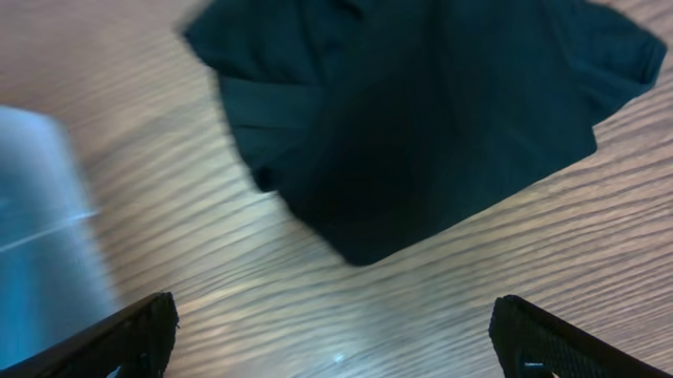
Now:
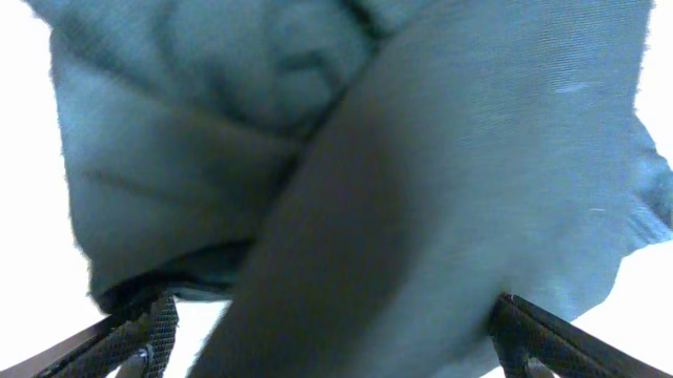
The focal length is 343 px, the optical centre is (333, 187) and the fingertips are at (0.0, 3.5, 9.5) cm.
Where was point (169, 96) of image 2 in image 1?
[259, 79]
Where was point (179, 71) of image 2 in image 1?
[266, 70]
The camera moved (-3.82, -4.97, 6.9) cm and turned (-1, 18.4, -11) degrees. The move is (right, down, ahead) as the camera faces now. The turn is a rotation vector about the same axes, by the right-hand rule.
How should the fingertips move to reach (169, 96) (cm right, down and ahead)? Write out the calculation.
Match in image 1: (259, 79)
Lens distortion: small
With the camera's turn undone = (259, 79) rotated by (1, -18.4, 11) degrees = (157, 33)
Parallax in y = 33 − 96 = -63 px
Pixels from centre = 33 − 187 = -154 px
Depth = (focal length × move down − pixels from centre × move ahead) / parallax = (343 × (-4.97) − (-154) × 6.9) / (-63) = (-1704.71 − (-1062.6)) / (-63) = -642.11 / (-63) = 10.2 cm
Right of the camera = (x − centre x) × depth / focal length = (169 − 333) × 10.2 / 343 = -4.9 cm
Down from the camera = (y − centre y) × depth / focal length = (96 − 187) × 10.2 / 343 = -2.7 cm
From the fingertips = (right, down, depth) − fingertips = (-4.9, -2.7, 10.2) − (0.0, 3.5, 9.5) = (-4.9, -6.2, 0.7) cm
Between the fingers? no
